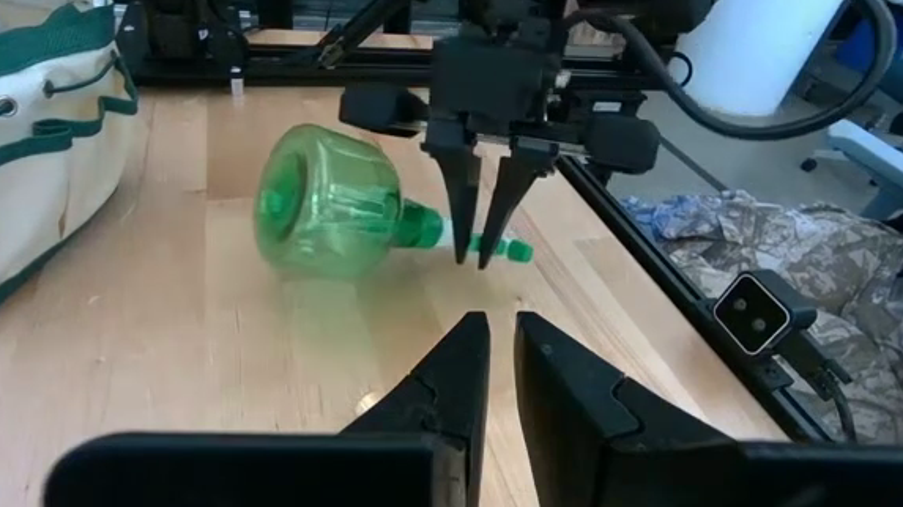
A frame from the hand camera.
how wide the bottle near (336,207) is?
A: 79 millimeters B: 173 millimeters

A

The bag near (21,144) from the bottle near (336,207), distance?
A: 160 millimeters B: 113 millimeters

A

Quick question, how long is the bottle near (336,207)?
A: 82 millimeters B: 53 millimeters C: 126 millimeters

C

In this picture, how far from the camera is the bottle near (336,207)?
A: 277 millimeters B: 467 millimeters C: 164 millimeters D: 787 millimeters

A

